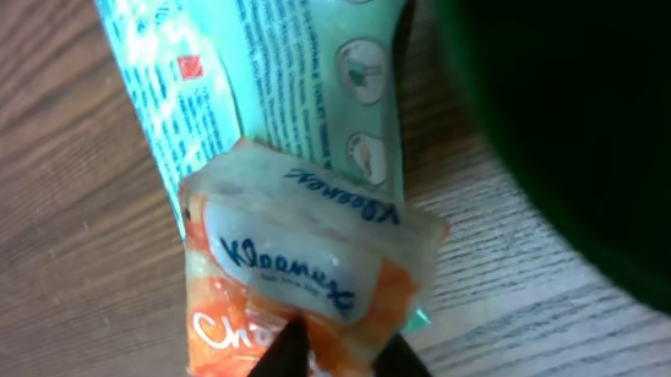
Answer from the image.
Q: distance pixel (486, 127) and pixel (643, 3)
(in centimetres)
A: 4.1 centimetres
Q: Distance between the orange-and-white tissue pack near (306, 266) and the teal packet near (288, 63) please
(in centimetres)
A: 4.3 centimetres
Q: closer to camera: pixel (36, 54) or pixel (643, 3)?
A: pixel (643, 3)
